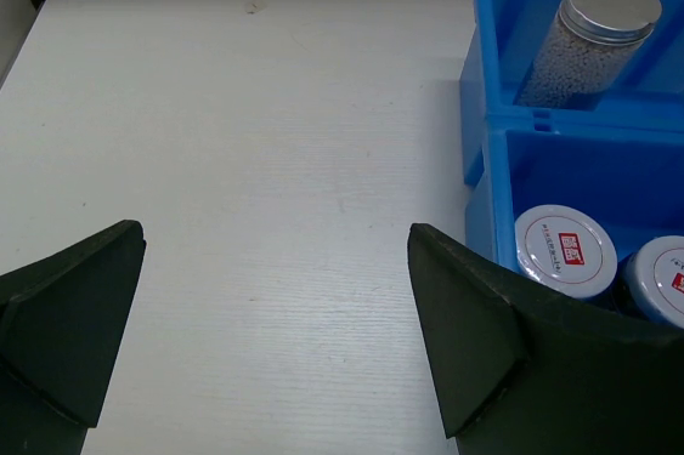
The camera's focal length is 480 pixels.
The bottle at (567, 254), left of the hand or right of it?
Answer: right
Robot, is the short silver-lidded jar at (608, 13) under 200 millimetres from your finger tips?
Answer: no
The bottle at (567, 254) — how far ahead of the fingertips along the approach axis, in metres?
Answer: 0.064 metres
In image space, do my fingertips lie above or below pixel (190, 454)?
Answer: above
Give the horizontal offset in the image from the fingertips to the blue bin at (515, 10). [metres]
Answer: right: 0.200 metres
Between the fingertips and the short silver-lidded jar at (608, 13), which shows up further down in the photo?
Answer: the fingertips
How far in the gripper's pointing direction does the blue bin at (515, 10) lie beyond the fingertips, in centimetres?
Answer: 29.4 centimetres
